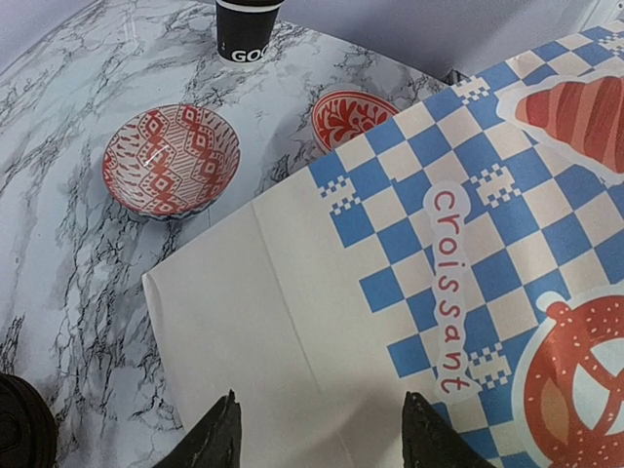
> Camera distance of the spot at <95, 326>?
8.7 in
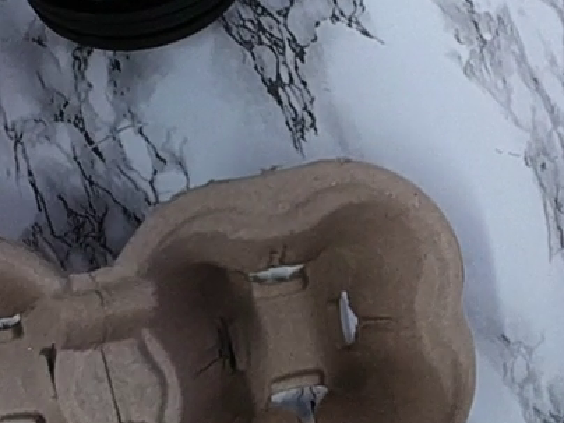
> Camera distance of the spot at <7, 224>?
6.4 in
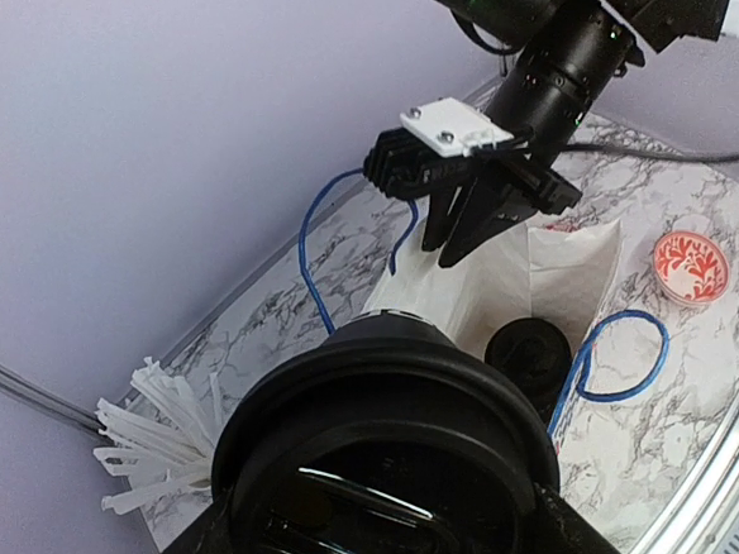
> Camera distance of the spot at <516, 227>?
12.4 in
